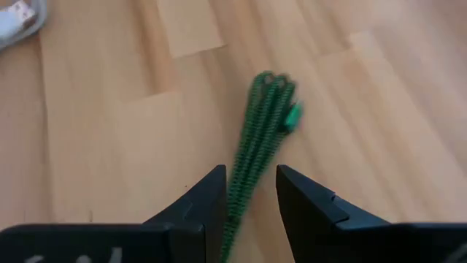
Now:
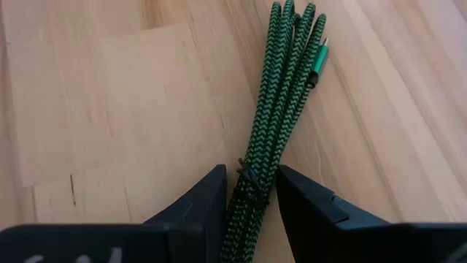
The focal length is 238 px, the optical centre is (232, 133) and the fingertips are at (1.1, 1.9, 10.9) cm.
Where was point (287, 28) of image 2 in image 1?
[264, 93]
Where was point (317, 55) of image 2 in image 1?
[288, 113]
